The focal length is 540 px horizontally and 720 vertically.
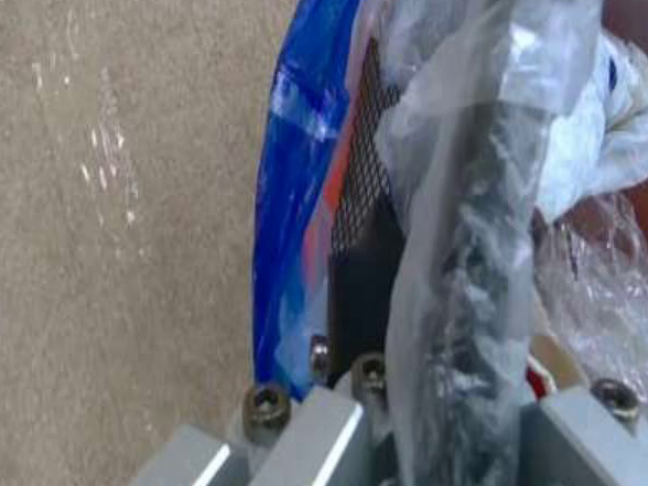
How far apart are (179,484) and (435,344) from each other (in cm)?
4.1

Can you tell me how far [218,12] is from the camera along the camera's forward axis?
37.5 cm

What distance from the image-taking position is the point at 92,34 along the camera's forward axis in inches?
13.57

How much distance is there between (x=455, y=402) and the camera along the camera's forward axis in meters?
0.083

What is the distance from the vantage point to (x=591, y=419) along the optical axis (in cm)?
8.0

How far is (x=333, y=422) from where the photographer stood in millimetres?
86

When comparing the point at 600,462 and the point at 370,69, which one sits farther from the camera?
the point at 370,69

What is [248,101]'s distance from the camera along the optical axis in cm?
37.9

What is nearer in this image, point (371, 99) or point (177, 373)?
point (371, 99)

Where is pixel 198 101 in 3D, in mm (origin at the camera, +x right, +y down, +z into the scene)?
(-84, -71, 367)

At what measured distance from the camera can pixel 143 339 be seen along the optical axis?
1.137 ft

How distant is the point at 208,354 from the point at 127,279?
0.209 ft

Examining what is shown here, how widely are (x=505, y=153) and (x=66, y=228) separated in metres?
0.312

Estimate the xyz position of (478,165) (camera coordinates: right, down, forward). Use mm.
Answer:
(24, -9, 81)

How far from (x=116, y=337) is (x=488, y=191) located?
307 millimetres

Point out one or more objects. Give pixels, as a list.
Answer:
- bunched clear liner [471,206]

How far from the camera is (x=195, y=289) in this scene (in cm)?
36.0

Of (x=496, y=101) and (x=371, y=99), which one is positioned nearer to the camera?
(x=496, y=101)
